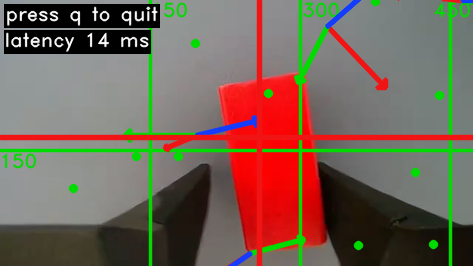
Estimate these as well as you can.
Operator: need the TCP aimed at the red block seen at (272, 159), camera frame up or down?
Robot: up
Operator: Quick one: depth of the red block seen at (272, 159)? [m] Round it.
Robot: 0.08
